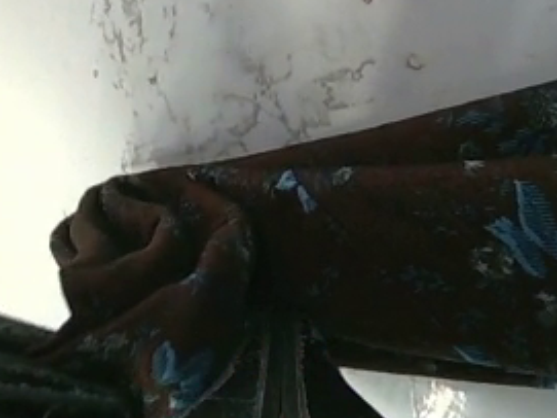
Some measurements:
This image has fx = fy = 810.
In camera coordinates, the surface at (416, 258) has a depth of 0.113 m.
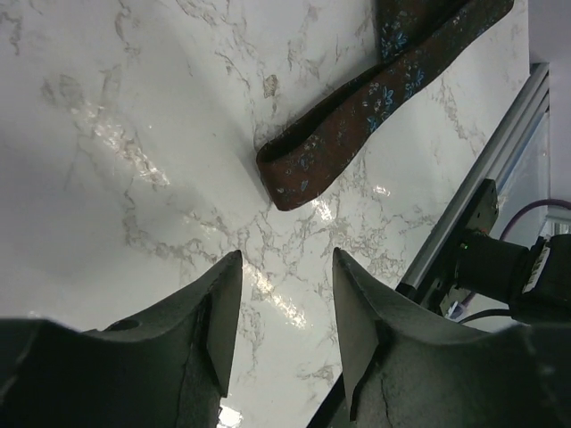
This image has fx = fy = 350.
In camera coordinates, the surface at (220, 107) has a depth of 0.170 m.
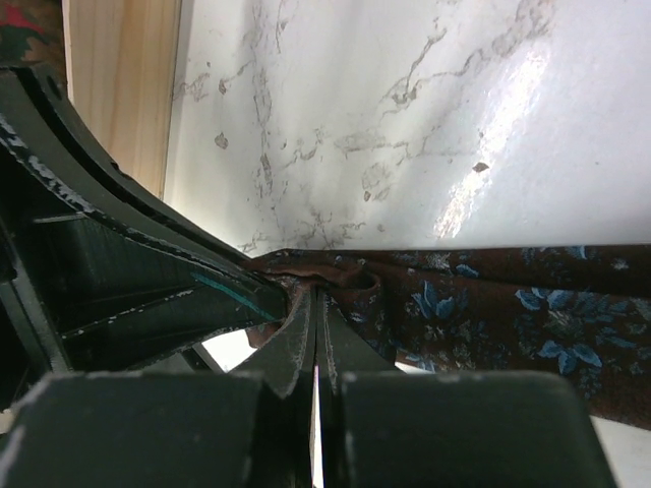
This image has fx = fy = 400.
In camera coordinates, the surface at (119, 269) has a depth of 0.132 m.
